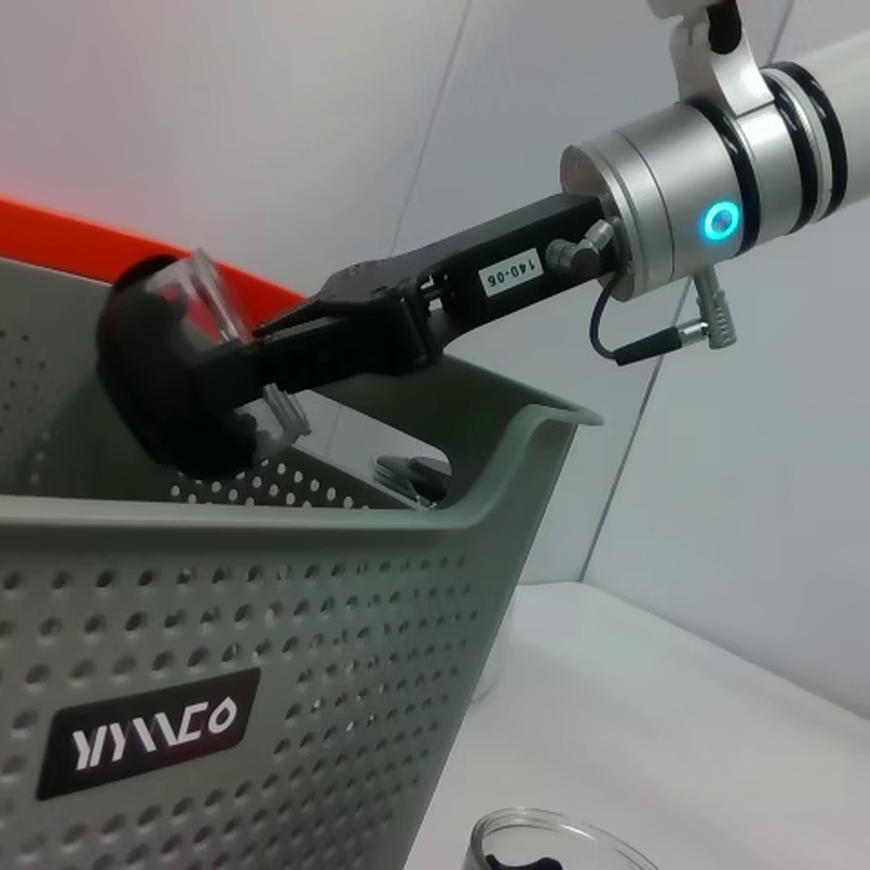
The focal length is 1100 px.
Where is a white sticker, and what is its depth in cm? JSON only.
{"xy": [517, 270], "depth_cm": 39.4}
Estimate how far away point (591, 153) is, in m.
0.400
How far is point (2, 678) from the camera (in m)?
0.218
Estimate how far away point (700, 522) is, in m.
0.956
